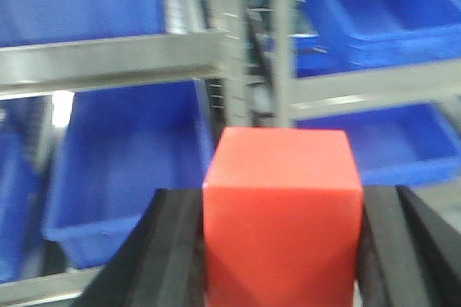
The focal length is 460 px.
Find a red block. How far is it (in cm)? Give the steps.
Position in the image: (283, 216)
Edges: (203, 219), (361, 224)
Span in pixels = sqrt((361 - 203)^2 + (224 - 219)^2) = 158 px
Actual span ≈ 3.4 cm
Depth = focal length * actual span / span in pixels = 460 * 3.4 / 158 = 9.9 cm
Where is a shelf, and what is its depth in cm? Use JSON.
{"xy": [121, 59], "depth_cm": 79.2}
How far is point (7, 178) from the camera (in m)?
1.081
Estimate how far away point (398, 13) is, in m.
1.300
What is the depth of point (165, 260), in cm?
8.7
